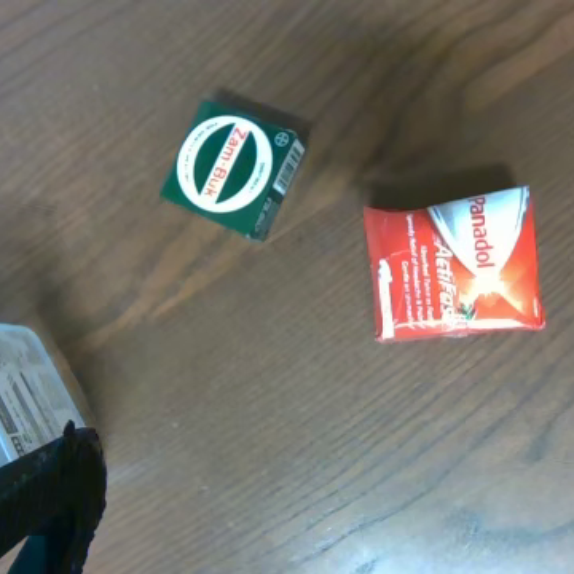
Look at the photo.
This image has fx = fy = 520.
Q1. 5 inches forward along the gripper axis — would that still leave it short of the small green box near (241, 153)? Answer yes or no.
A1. yes

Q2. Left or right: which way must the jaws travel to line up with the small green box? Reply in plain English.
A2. To grasp the small green box, the jaws have to slide left.

